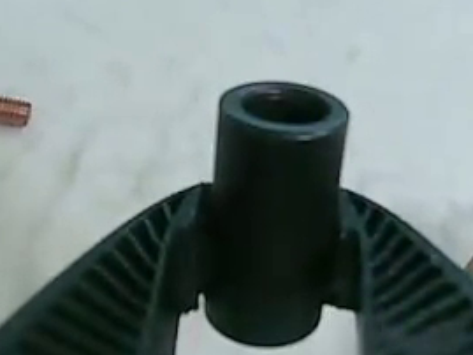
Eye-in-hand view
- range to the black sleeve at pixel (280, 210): 120 millimetres
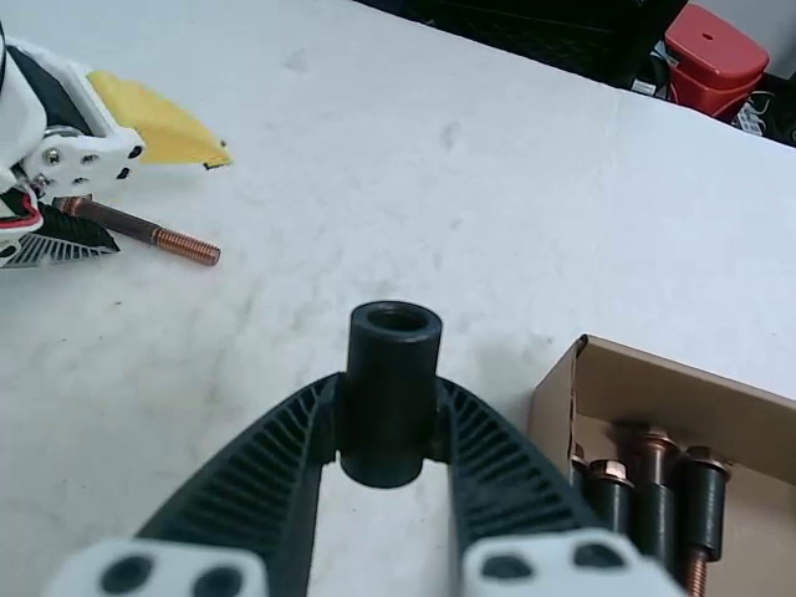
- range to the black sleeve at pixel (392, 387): 122 millimetres
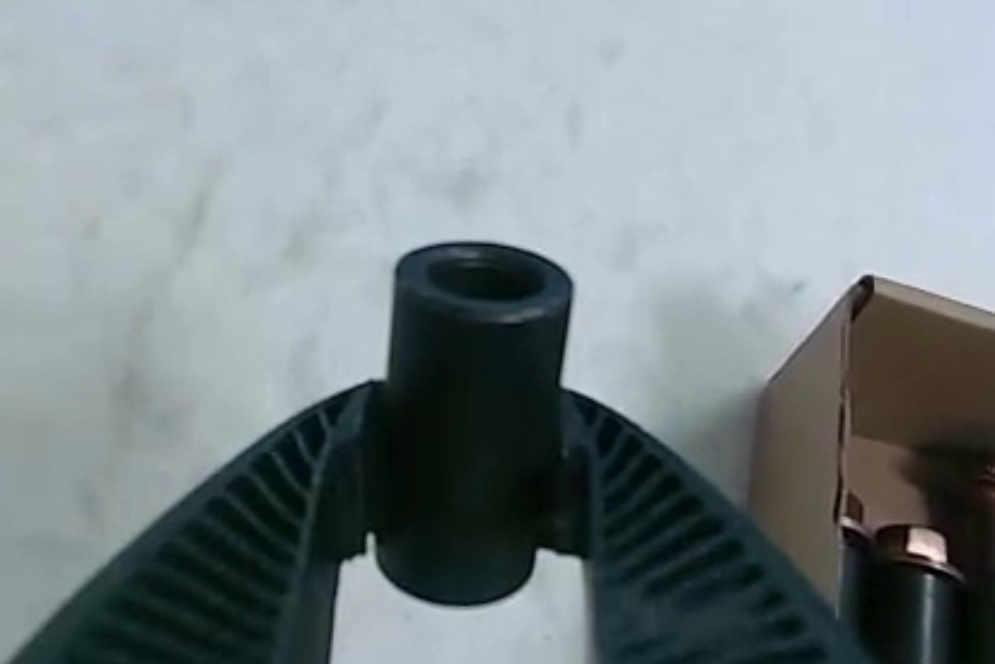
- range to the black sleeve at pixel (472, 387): 120 millimetres
